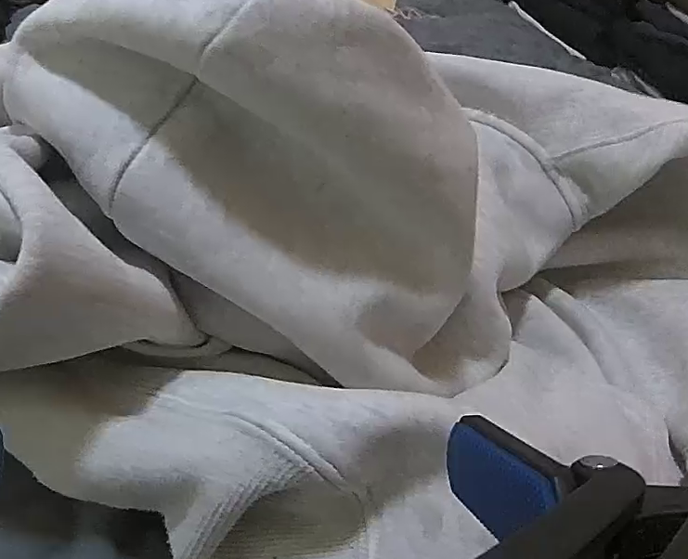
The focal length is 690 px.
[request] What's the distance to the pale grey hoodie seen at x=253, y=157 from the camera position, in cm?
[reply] About 23.6cm.
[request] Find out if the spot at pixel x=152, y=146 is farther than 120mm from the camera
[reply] Yes
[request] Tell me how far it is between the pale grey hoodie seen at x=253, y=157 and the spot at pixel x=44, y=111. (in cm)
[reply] Looks like 7.8cm.
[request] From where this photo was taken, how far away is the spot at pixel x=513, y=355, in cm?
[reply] 32.5cm, roughly.
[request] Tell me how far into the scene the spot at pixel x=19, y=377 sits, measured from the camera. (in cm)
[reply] 23.3cm from the camera.
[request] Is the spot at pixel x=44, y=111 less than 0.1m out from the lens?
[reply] No
